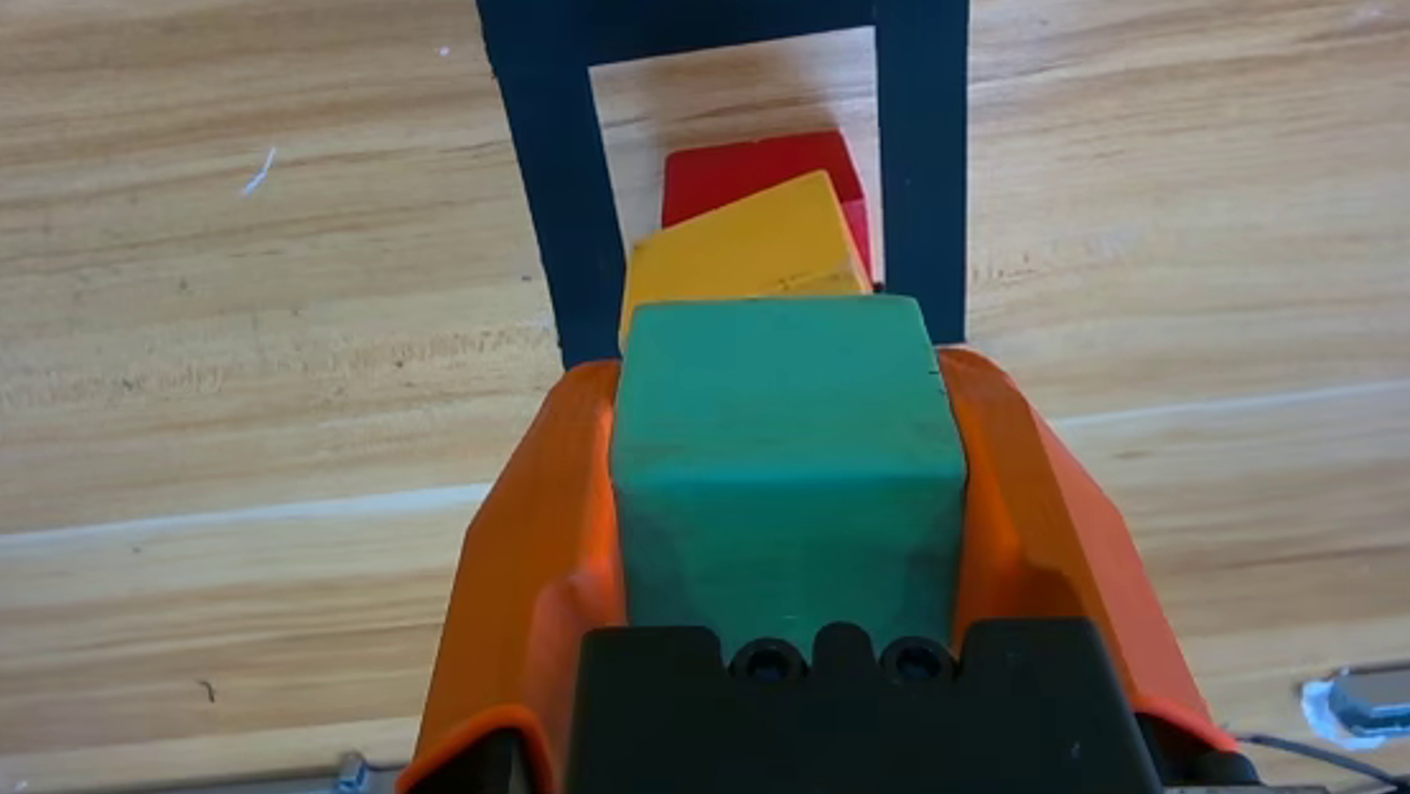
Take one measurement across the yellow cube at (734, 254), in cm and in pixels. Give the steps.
True span ~ 3.9 cm
Edges: (626, 278), (850, 229)
Span in the image = sqrt((850 - 626)**2 + (278 - 229)**2) = 229 px
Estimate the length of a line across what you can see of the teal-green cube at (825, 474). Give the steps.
True span ~ 3.8 cm
Edges: (614, 482), (965, 470)
Span in the image = sqrt((965 - 614)**2 + (482 - 470)**2) = 351 px
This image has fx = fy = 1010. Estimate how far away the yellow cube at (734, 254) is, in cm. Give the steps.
Distance = focal length * true span / span in the image = 1010 * 3.9 / 229 = 17.2 cm
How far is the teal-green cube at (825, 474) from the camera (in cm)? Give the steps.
Distance = focal length * true span / span in the image = 1010 * 3.8 / 351 = 10.9 cm
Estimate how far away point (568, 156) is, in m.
0.228
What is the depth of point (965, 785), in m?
0.066
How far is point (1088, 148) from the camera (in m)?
0.228
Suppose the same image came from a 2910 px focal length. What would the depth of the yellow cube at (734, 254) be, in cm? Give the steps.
Distance = focal length * true span / span in the image = 2910 * 3.9 / 229 = 49.6 cm
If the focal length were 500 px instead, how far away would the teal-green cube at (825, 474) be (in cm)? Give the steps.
Distance = focal length * true span / span in the image = 500 * 3.8 / 351 = 5.4 cm
